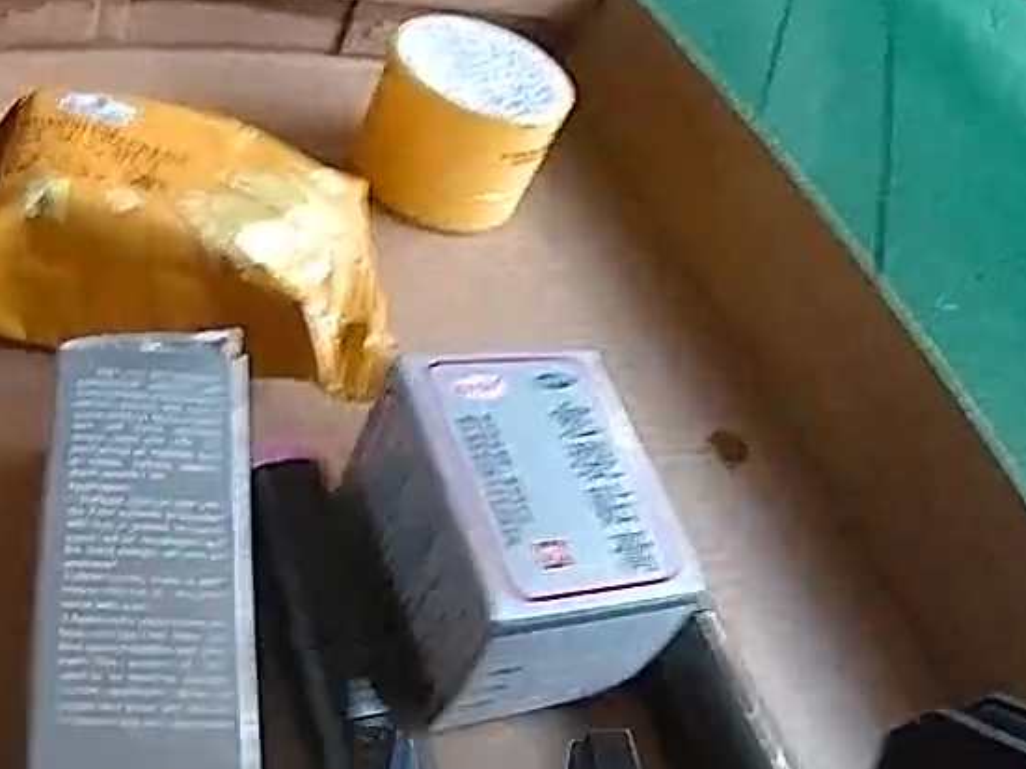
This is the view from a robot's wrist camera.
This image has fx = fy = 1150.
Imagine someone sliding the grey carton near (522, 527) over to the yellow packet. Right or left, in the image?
left
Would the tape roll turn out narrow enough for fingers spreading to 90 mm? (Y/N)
Y
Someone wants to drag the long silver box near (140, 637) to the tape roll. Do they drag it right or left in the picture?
right
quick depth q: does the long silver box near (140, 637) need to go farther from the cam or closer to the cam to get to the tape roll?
farther
